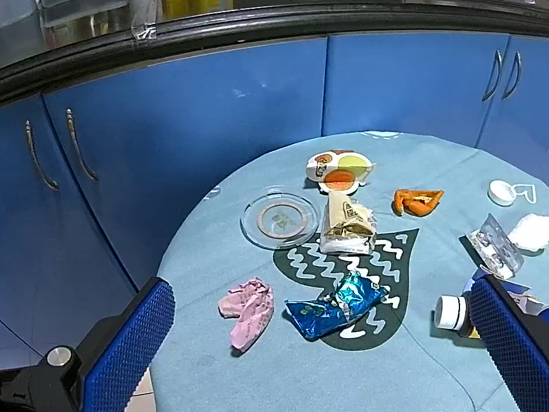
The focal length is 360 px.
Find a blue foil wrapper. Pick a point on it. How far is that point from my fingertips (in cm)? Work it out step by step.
Where the fingertips would meet: pixel (320, 279), depth ~ 13.1 cm
Blue foil wrapper: pixel (356, 294), depth ~ 30.8 cm
Forward = object depth - fingertip depth = 30.8 - 13.1 = 17.7 cm
Right of the fingertips ~ 3.1 cm
Down from the fingertips ~ 6.1 cm
Distance = sqrt(forward**2 + right**2 + down**2) = sqrt(17.7**2 + 3.1**2 + 6.1**2) = 19.0 cm
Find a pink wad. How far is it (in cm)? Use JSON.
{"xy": [249, 302], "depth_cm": 29.1}
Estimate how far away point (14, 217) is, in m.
0.388
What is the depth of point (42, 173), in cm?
36.7
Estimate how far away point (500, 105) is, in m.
0.672
